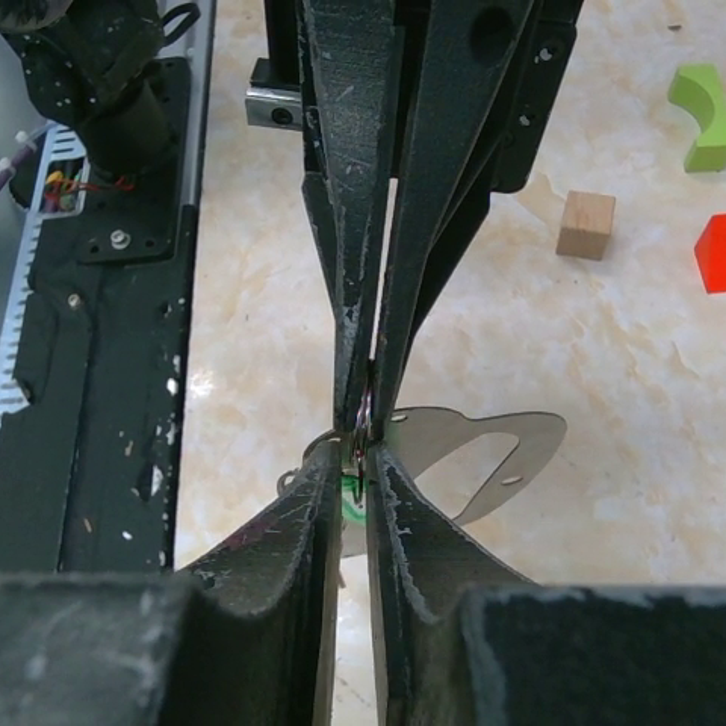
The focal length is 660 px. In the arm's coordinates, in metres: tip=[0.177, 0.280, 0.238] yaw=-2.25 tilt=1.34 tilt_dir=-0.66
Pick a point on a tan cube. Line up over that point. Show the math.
Tan cube: pixel (587, 207)
Spot straight below the gripper: (395, 595)
Gap right in the image ≈ 0.126 m
Gap up in the image ≈ 0.225 m
Image right, in the arm's axes = (cos(yaw), sin(yaw)) = (cos(-2.25), sin(-2.25)) = (-0.628, -0.778)
Image up, in the arm's axes = (-sin(yaw), cos(yaw)) = (0.778, -0.628)
Move = gap right × image right + gap up × image up = 0.126 × (-0.628, -0.778) + 0.225 × (0.778, -0.628) = (0.096, -0.239) m
New position = tip + move = (0.177, 0.280) + (0.096, -0.239) = (0.273, 0.041) m
Length of the move = √(0.096² + (-0.239)²) = 0.258 m
Lined up already (within 0.02 m)? 0.258 ≥ 0.02, so no
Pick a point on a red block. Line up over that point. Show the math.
Red block: pixel (722, 250)
Spot straight below the gripper: (395, 595)
Gap right in the image ≈ 0.206 m
Gap up in the image ≈ 0.196 m
Image right, in the arm's axes = (cos(yaw), sin(yaw)) = (cos(-2.25), sin(-2.25)) = (-0.628, -0.778)
Image up, in the arm's axes = (-sin(yaw), cos(yaw)) = (0.778, -0.628)
Move = gap right × image right + gap up × image up = 0.206 × (-0.628, -0.778) + 0.196 × (0.778, -0.628) = (0.023, -0.283) m
New position = tip + move = (0.177, 0.280) + (0.023, -0.283) = (0.200, -0.003) m
Length of the move = √(0.023² + (-0.283)²) = 0.284 m
Lined up already (within 0.02 m)? 0.284 ≥ 0.02, so no
